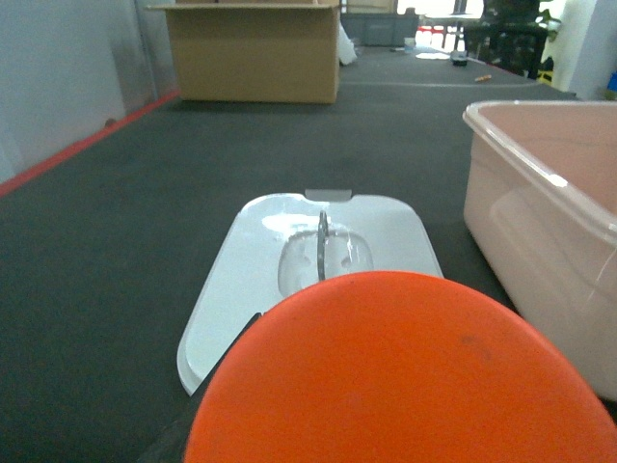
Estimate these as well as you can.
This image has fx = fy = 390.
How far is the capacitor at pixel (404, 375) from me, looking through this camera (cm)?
The depth is 7 centimetres.
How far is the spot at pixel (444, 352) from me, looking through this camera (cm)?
The depth is 7 centimetres.
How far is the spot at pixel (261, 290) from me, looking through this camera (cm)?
The depth is 38 centimetres.
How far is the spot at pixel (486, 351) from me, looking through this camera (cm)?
The depth is 7 centimetres.
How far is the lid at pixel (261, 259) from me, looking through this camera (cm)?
The depth is 42 centimetres.
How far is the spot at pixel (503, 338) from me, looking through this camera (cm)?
The depth is 7 centimetres.
